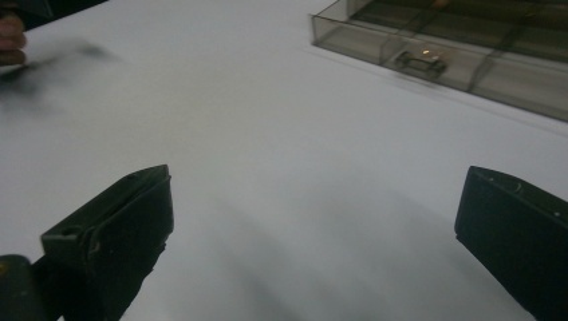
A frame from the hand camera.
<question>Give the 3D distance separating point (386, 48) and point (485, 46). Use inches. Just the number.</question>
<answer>3.4</answer>
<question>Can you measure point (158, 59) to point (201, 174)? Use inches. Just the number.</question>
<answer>7.9</answer>
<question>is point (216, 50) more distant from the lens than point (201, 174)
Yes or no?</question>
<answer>yes</answer>
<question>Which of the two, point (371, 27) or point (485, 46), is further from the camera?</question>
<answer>point (371, 27)</answer>
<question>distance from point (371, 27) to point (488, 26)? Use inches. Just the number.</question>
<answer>3.9</answer>
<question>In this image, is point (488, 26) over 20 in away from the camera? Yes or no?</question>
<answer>no</answer>
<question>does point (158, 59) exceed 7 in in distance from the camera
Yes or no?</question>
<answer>yes</answer>
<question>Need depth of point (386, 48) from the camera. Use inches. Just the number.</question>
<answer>9.1</answer>
